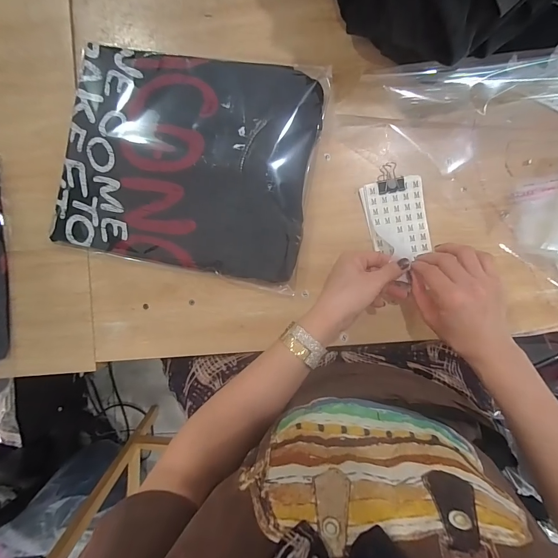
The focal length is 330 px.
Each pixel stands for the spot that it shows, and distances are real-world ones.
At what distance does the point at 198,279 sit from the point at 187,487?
0.236 m

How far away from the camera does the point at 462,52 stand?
1.021ft

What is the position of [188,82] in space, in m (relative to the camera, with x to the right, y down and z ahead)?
(-0.120, -0.265, 0.426)

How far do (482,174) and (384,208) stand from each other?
13.3 cm

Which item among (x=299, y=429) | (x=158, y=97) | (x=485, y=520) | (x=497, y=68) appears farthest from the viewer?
(x=158, y=97)

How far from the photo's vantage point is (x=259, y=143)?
41.0 centimetres

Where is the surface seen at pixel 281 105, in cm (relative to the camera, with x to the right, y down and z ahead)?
(0.5, -22.4, 40.6)

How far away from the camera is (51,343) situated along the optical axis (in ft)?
1.629

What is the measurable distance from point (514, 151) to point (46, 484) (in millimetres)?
1522

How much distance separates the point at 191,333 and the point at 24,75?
0.461m

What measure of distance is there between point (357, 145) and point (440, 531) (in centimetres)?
39.1

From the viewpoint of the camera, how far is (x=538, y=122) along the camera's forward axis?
1.245 ft

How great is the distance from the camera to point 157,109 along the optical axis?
428 millimetres

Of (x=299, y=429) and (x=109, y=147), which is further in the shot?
(x=109, y=147)

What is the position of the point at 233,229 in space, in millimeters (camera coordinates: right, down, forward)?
(-57, -67, 430)

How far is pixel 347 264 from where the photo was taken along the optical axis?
0.380m

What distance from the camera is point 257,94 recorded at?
40.9 cm

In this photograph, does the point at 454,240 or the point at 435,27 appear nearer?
the point at 435,27

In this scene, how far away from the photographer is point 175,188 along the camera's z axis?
0.435 m

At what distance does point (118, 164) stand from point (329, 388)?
38.5cm

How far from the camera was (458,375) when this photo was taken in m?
0.411

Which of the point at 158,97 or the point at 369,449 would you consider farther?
the point at 158,97

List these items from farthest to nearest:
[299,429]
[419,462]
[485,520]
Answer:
[299,429], [419,462], [485,520]
